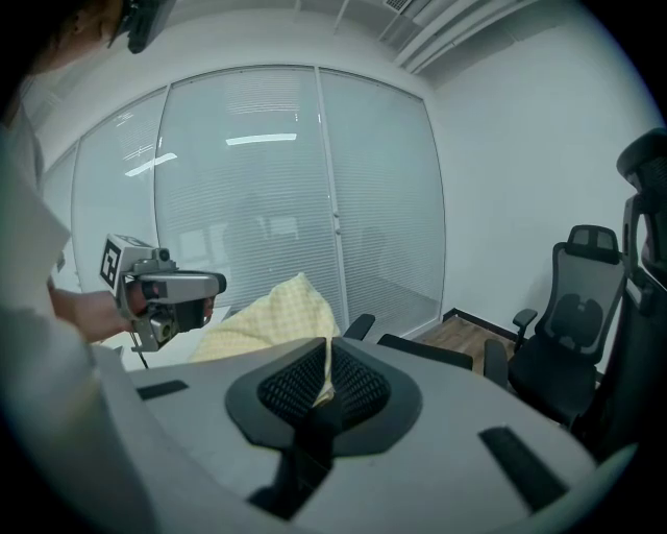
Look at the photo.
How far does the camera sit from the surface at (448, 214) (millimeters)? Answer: 1245 mm
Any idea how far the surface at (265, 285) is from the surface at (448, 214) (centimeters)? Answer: 163.6 cm
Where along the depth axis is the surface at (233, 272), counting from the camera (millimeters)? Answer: 818 mm
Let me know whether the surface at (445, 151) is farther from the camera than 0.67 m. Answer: yes
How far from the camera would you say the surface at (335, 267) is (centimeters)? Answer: 100.1 cm
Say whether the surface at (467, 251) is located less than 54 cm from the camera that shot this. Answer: no
